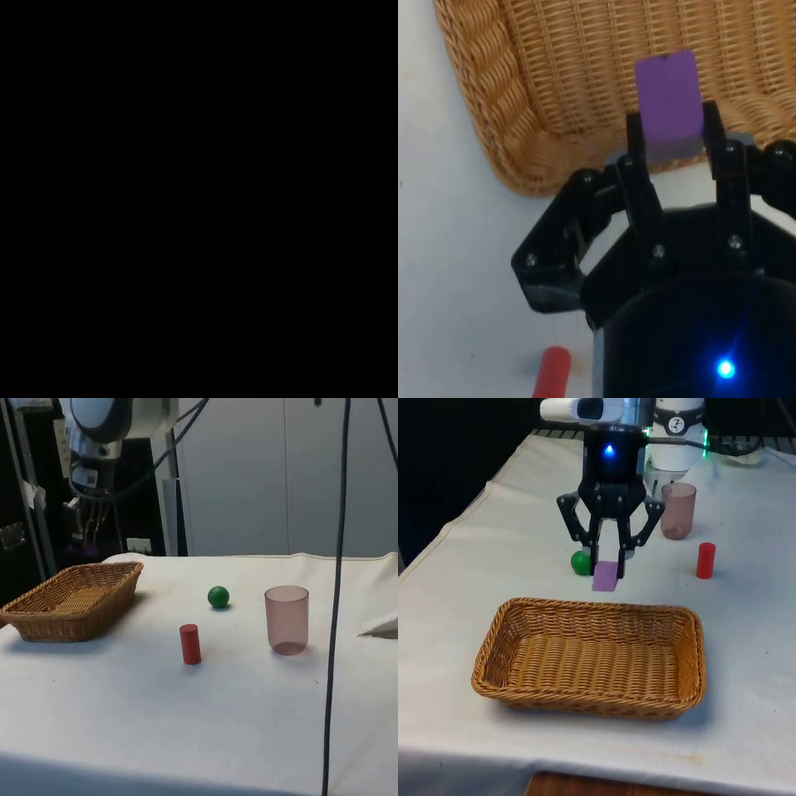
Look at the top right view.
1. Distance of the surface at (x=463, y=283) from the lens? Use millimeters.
Looks like 471 millimeters.
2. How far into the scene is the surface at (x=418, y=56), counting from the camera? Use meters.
That's 0.396 meters.
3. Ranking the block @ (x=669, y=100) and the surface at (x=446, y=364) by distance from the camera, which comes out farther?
I think the surface at (x=446, y=364).
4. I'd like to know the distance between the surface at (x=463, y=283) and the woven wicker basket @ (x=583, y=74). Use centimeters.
Around 22.6 centimeters.
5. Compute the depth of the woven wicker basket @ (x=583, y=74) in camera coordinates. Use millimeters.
379 millimeters, roughly.
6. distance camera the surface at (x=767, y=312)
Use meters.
Its depth is about 0.110 meters.
